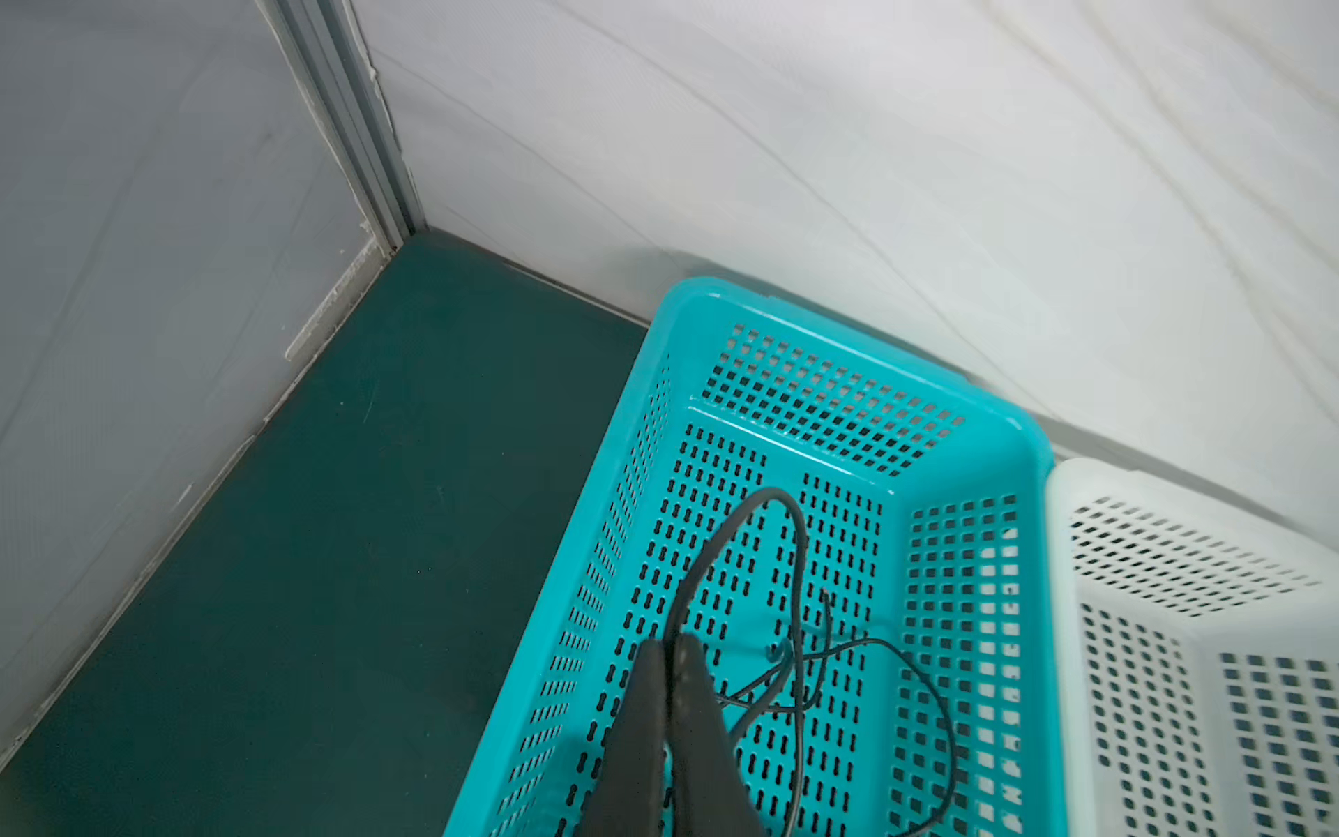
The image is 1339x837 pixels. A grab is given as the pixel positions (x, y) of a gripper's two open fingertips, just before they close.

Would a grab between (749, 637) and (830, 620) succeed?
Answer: Yes

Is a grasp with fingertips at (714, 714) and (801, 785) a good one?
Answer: No

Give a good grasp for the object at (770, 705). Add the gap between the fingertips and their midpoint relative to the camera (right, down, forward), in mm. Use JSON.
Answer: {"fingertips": [[769, 734], [804, 580]], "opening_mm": 90, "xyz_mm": [82, 151, 302]}

